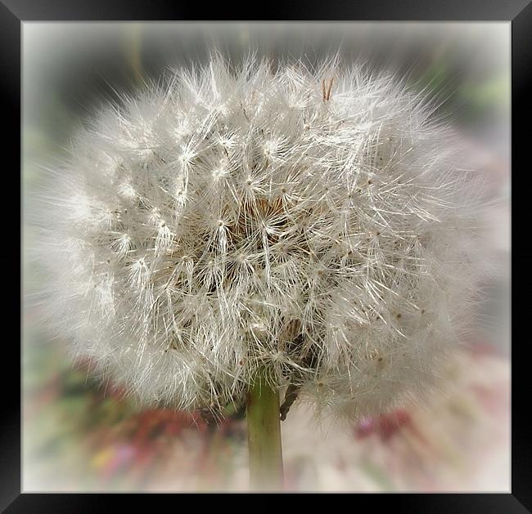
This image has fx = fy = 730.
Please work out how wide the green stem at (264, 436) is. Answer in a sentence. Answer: The physical width of the green stem at (264, 436) comes out to 0.004 m.
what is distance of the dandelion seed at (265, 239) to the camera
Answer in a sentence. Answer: The distance from the camera to the dandelion seed at (265, 239) comes out to 0.071 m.
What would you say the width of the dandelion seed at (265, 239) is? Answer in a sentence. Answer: The dandelion seed at (265, 239) has a width of 0.044 m.
